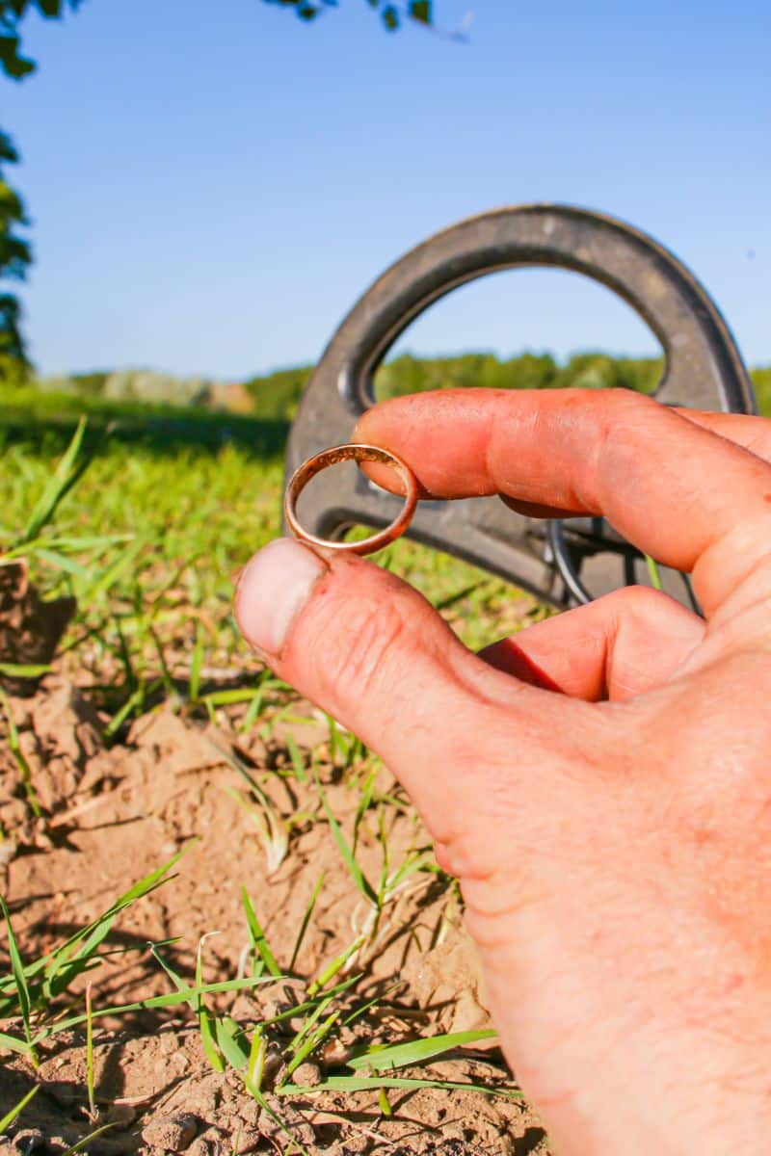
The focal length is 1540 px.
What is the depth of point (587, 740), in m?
0.445
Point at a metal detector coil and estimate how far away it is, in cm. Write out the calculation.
Pixel: (488, 520)
Edges: (311, 531), (685, 271)
Apparent size = √((685 - 311)² + (531 - 271)²) = 455 px
Physical size ≈ 25.0 cm
Depth = focal length · physical size / apparent size = 1540 · 25.0 / 455 = 84.6 cm
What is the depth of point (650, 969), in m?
0.418
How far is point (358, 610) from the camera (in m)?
0.478
